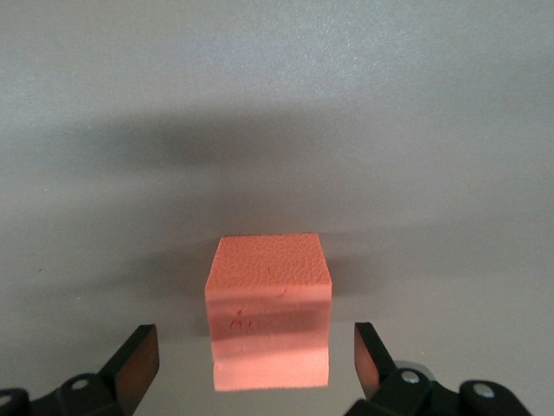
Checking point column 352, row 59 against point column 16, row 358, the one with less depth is point column 352, row 59.
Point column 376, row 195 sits 19 cm from the camera.
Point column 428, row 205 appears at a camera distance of 20 cm.
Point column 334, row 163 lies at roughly 19 cm from the camera.
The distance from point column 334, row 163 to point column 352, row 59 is 5 cm.
